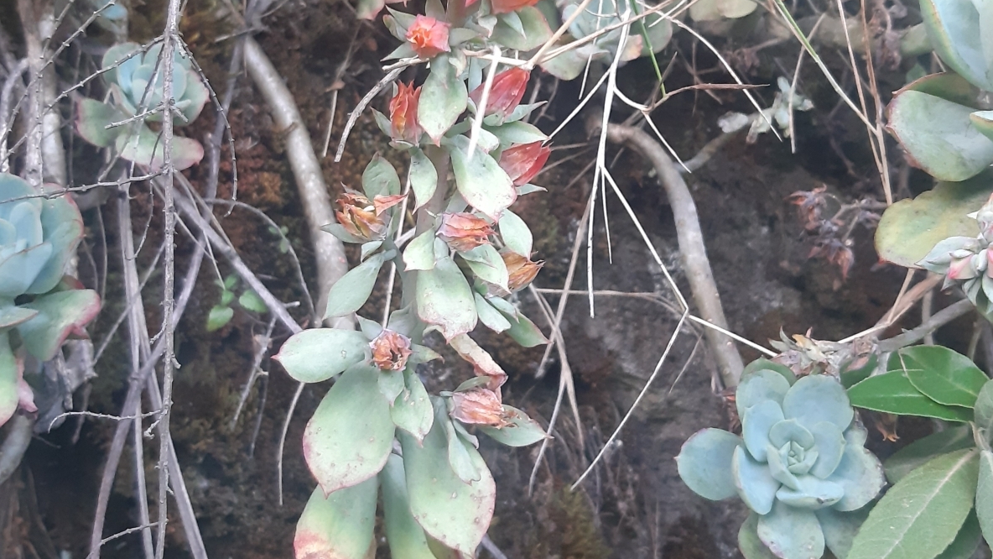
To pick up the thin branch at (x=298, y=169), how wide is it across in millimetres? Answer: 12
